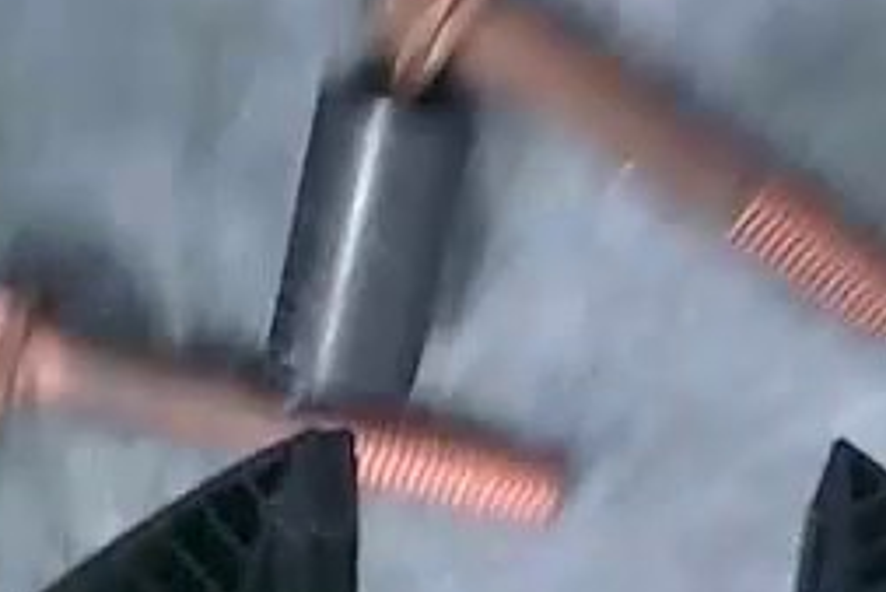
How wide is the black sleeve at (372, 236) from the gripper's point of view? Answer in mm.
Around 18 mm across.

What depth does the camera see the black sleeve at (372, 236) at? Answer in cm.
I'd say 17.1 cm.

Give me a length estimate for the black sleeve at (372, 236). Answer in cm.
Somewhere around 3.6 cm.

